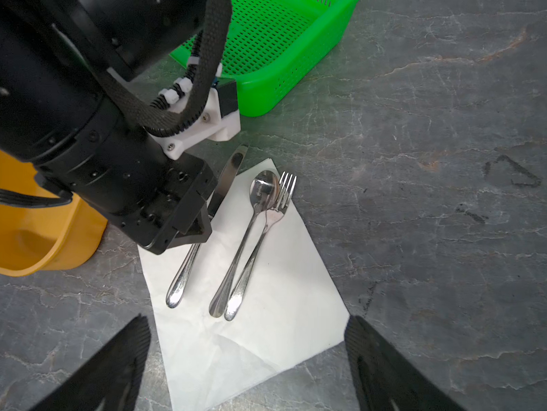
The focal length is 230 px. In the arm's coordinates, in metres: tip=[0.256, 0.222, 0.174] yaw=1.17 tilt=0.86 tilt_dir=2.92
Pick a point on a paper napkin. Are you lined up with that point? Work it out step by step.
Paper napkin: at (269, 320)
Going straight down, the gripper lands at: (274, 308)
Offset right in the picture ~ -0.004 m
Offset up in the picture ~ -0.010 m
Picture right, in the arm's axes = (cos(yaw), sin(yaw)) = (cos(1.17), sin(1.17)) = (0.390, 0.921)
Picture up, in the arm's axes = (-sin(yaw), cos(yaw)) = (-0.921, 0.390)
Move = offset right * picture right + offset up * picture up = -0.004 * (0.390, 0.921) + (-0.010) * (-0.921, 0.390) = (0.008, -0.008) m
New position = tip + move = (0.256, 0.222) + (0.008, -0.008) = (0.264, 0.214) m
Distance to move = sqrt(0.008**2 + (-0.008)**2) = 0.011 m
Lined up (within 0.02 m)? 0.011 < 0.02, so yes
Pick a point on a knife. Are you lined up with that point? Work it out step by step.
Knife: at (185, 274)
Going straight down, the gripper lands at: (274, 308)
Offset right in the picture ~ -0.100 m
Offset up in the picture ~ 0.034 m
Picture right, in the arm's axes = (cos(yaw), sin(yaw)) = (cos(1.17), sin(1.17)) = (0.390, 0.921)
Picture up, in the arm's axes = (-sin(yaw), cos(yaw)) = (-0.921, 0.390)
Move = offset right * picture right + offset up * picture up = -0.100 * (0.390, 0.921) + 0.034 * (-0.921, 0.390) = (-0.070, -0.079) m
New position = tip + move = (0.256, 0.222) + (-0.070, -0.079) = (0.186, 0.143) m
Distance to move = sqrt((-0.070)**2 + (-0.079)**2) = 0.106 m
Lined up (within 0.02 m)? 0.106 >= 0.02, so no
